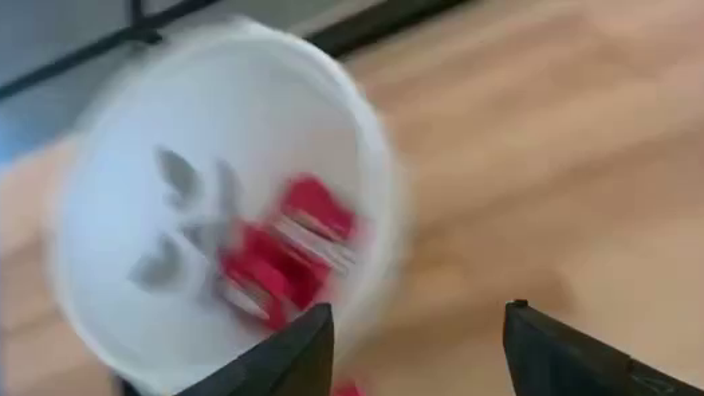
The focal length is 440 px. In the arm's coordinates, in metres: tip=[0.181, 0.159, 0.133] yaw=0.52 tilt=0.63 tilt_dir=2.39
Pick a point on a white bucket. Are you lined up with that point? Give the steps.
White bucket: pixel (223, 202)
Spot straight below the gripper: (454, 340)
Gap right in the image ~ -0.128 m
Gap up in the image ~ 0.079 m
Image right, in the arm's axes = (cos(yaw), sin(yaw)) = (cos(0.52), sin(0.52)) = (0.868, 0.497)
Image up, in the arm's axes = (-sin(yaw), cos(yaw)) = (-0.497, 0.868)
Move = gap right * image right + gap up * image up = -0.128 * (0.868, 0.497) + 0.079 * (-0.497, 0.868) = (-0.150, 0.005) m
Goal = tip + move = (0.181, 0.159) + (-0.150, 0.005) = (0.031, 0.164) m
Length of the move = sqrt((-0.150)**2 + 0.005**2) = 0.150 m
Lined up (within 0.02 m)? 0.150 >= 0.02, so no
